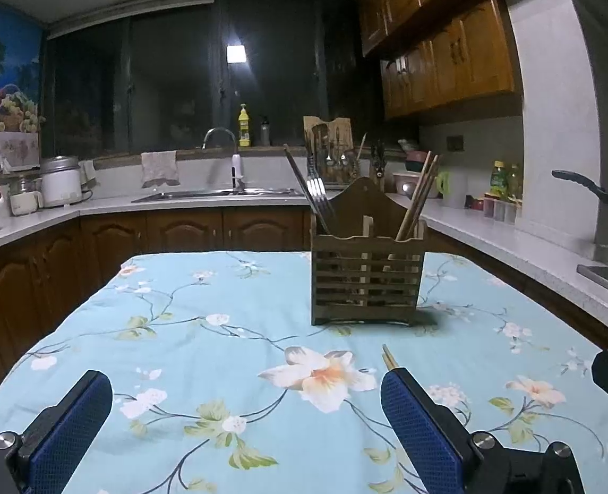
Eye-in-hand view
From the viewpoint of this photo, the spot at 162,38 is 1789 mm away.
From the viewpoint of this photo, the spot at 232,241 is 1429 mm away.
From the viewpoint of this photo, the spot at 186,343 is 347 mm away.
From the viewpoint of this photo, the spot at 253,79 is 1937 mm away.
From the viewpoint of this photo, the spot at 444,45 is 1163 mm away.
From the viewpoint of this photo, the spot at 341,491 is 174 mm away.
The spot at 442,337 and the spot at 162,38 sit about 2375 mm from each other.
